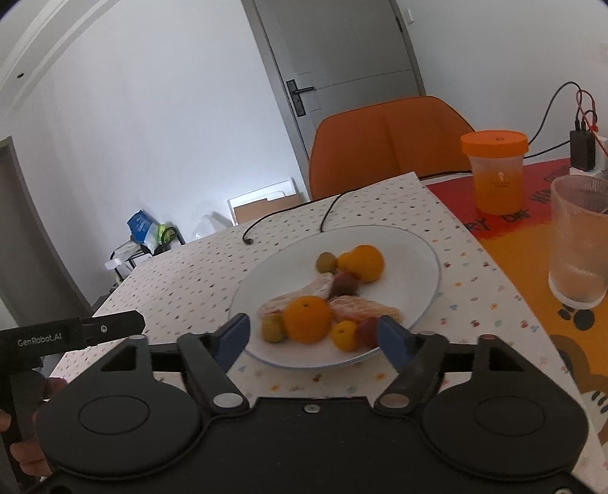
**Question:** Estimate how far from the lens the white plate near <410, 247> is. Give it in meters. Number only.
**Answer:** 0.280

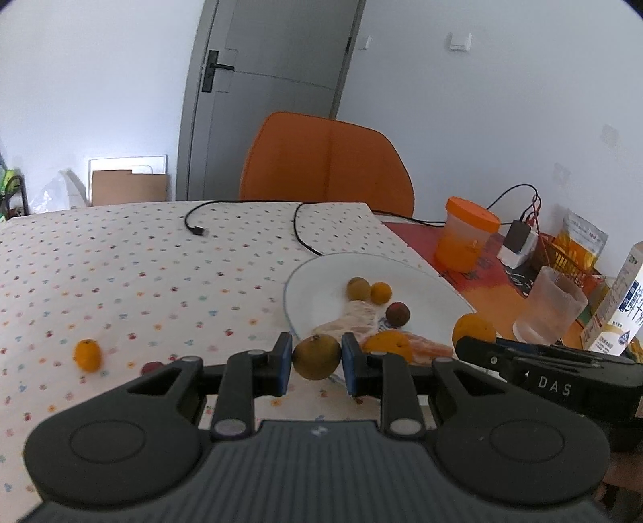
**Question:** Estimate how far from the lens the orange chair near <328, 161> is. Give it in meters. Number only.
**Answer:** 0.746

